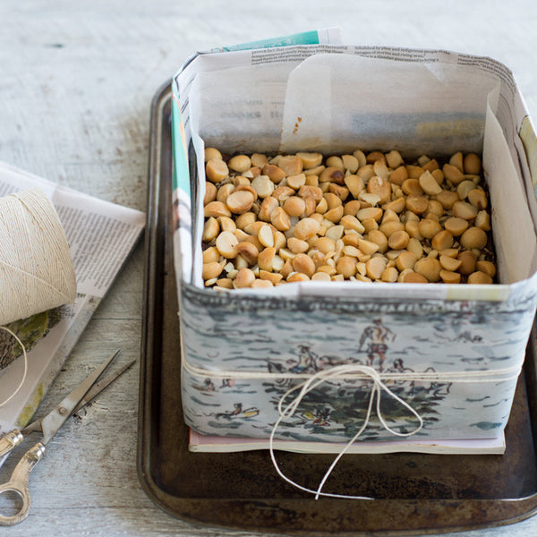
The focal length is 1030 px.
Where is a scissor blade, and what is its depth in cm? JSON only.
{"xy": [86, 397], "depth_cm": 67.4}
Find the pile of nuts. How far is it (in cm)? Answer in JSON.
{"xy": [345, 220], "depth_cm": 70.8}
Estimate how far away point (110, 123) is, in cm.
85.8
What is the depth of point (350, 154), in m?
0.759
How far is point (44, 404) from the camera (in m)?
0.679
